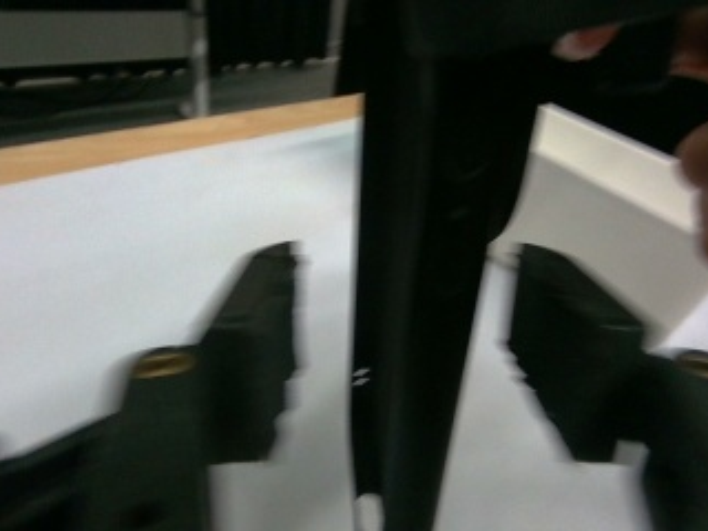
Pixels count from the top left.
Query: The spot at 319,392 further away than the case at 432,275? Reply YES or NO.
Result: YES
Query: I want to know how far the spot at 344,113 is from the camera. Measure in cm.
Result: roughly 59.3 centimetres
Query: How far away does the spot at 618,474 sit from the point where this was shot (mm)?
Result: roughly 245 millimetres
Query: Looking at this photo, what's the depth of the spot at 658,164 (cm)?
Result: roughly 34.3 centimetres
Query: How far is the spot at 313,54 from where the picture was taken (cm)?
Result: roughly 257.9 centimetres
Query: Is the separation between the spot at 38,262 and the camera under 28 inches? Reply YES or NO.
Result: YES
